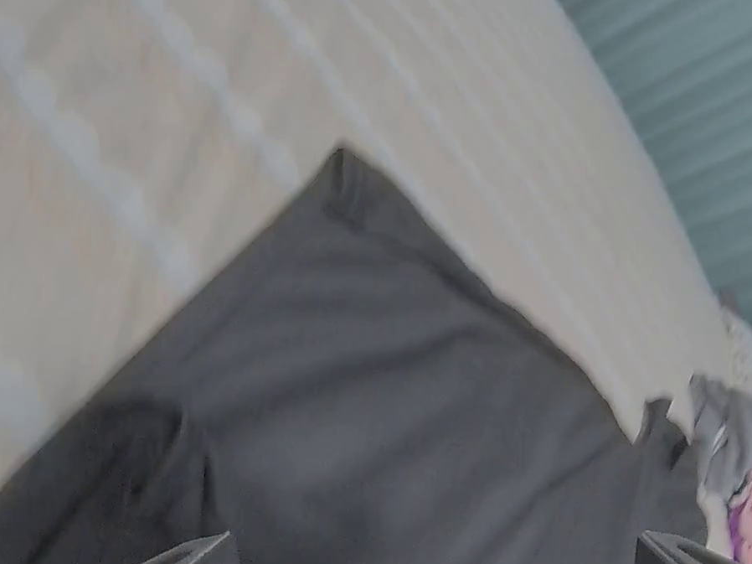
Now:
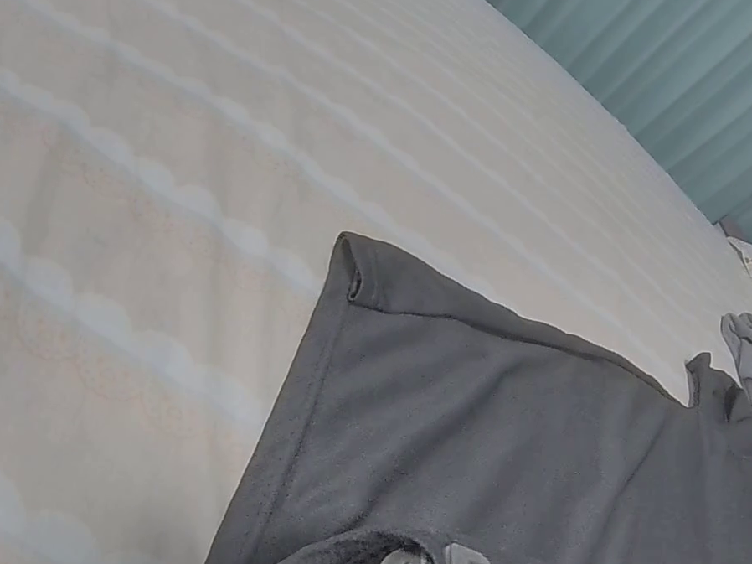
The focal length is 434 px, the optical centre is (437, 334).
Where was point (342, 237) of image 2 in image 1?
[339, 150]
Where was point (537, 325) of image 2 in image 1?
[507, 307]
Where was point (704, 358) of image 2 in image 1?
[664, 403]
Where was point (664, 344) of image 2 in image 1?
[630, 374]
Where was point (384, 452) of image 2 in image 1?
[308, 361]
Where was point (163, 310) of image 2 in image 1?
[136, 150]
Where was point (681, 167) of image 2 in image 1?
[698, 228]
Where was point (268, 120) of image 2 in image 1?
[306, 23]
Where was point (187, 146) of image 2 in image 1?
[218, 17]
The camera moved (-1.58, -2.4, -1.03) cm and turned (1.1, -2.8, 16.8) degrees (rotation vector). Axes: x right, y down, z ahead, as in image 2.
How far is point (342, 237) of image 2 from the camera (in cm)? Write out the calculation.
Match in image 1: (339, 150)
Lens distortion: too large to triangulate
Depth by eye ~ 23.1 cm
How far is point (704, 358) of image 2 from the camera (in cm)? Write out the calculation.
Match in image 1: (664, 403)
Lens distortion: too large to triangulate
Depth by eye ~ 45.7 cm
